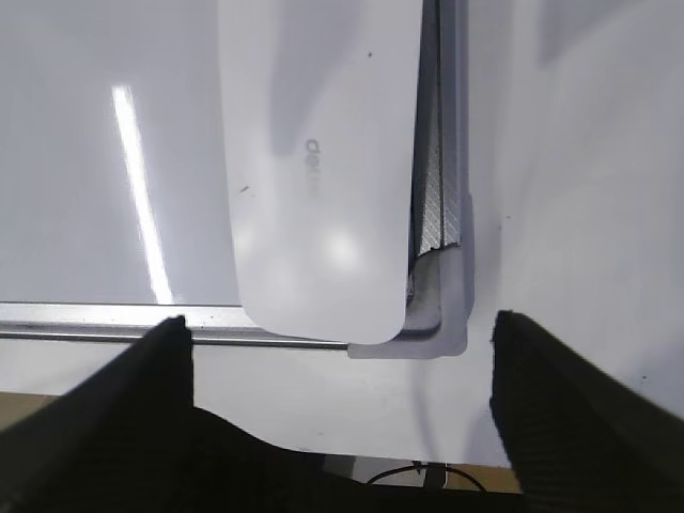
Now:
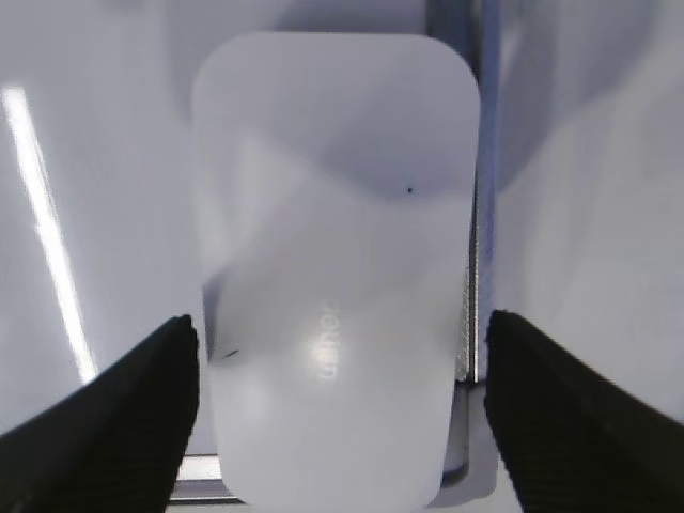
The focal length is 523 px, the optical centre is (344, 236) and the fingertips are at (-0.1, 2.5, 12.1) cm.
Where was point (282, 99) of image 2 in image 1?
out of view
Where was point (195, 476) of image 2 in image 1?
[232, 323]
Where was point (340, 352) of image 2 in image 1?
[320, 184]
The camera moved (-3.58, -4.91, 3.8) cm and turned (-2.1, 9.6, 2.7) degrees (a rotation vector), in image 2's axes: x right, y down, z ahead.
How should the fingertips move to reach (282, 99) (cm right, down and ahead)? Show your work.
Match in image 1: out of view, so can't triangulate
Depth ≈ 11.0 cm
Right of the camera = (x - centre x) × depth / focal length = (282 - 344) × 11.0 / 523 = -1.3 cm
Down from the camera = (y - centre y) × depth / focal length = (99 - 236) × 11.0 / 523 = -2.9 cm
Offset = (right, down, depth) - fingertips = (-1.3, -2.9, 11.0) - (-0.1, 2.5, 12.1) = (-1.2, -5.4, -1.1) cm
Would the fingertips close on that exact spot? no
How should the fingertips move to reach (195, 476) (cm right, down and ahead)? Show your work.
Match in image 1: (232, 323)
Lens distortion: small
Without the rotation = (232, 323) rotated by (2.1, -9.6, -2.7) degrees = (141, 315)
Shift in y = 315 - 476 = -161 px
Pixels from centre = 315 - 236 = 79 px
Depth = (focal length × move down - pixels from centre × move ahead) / shift = (523 × (-4.91) - 79 × 3.8) / (-161) = (-2567.93 - 300.2) / (-161) = -2868.13 / (-161) = 17.8 cm
Right of the camera = (x - centre x) × depth / focal length = (195 - 344) × 17.8 / 523 = -5.1 cm
Down from the camera = (y - centre y) × depth / focal length = (476 - 236) × 17.8 / 523 = 8.2 cm
Offset = (right, down, depth) - fingertips = (-5.1, 8.2, 17.8) - (-0.1, 2.5, 12.1) = (-5.0, 5.7, 5.7) cm
Would the fingertips close on that exact spot? no
